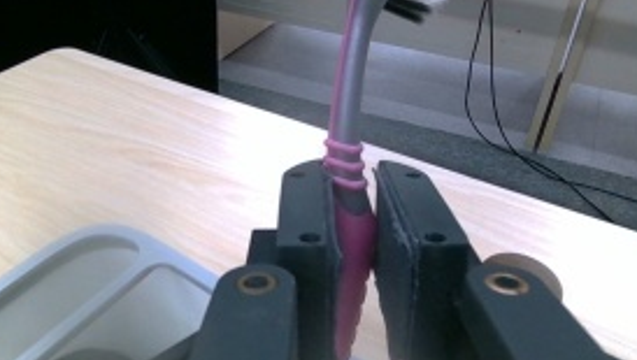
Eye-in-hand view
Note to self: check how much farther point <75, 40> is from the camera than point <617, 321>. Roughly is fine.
34 inches
